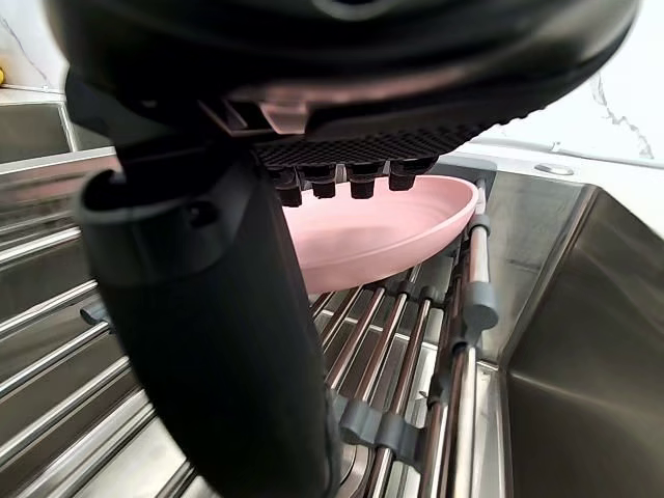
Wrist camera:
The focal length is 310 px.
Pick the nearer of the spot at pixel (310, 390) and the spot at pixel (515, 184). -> the spot at pixel (310, 390)
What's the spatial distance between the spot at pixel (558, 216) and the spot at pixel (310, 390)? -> 296 millimeters
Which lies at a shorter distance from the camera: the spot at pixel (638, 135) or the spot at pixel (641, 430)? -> the spot at pixel (641, 430)
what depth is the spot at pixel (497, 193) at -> 285 millimeters
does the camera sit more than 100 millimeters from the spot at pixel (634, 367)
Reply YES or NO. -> YES
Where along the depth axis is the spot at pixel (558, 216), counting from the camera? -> 277 millimeters
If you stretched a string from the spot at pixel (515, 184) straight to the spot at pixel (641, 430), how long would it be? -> 196 millimeters
